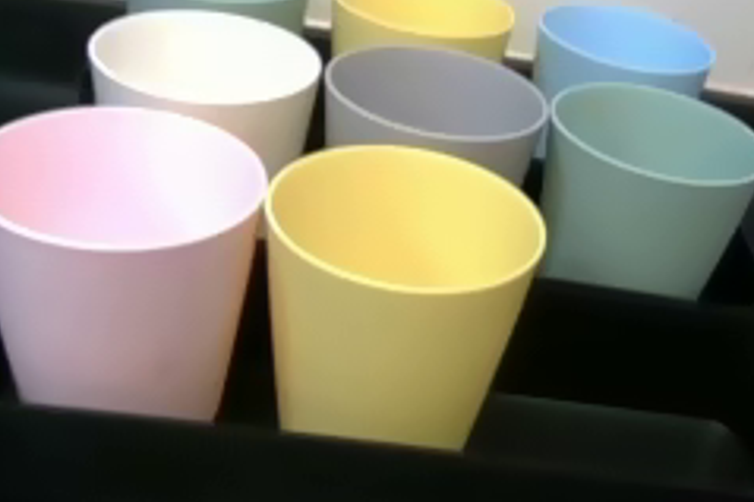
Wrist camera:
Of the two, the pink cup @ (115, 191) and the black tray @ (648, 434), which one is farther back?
the black tray
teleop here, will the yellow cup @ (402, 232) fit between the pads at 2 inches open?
no
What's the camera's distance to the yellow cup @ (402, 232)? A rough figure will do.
12 inches
